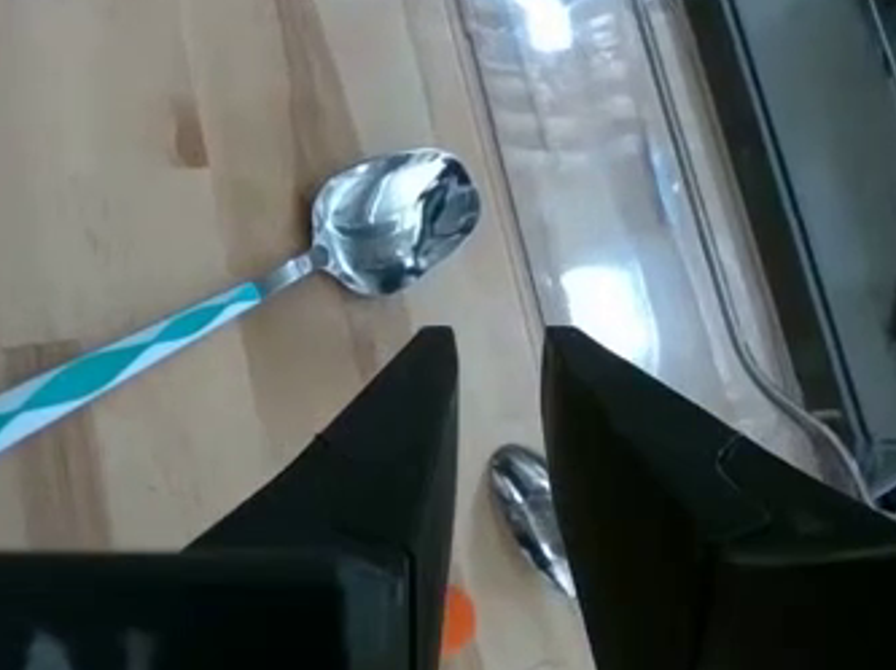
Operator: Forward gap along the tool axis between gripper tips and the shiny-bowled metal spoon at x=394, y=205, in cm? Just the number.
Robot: 15.1
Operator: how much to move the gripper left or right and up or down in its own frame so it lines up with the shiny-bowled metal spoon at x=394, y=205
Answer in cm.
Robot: left: 2.3 and down: 3.2
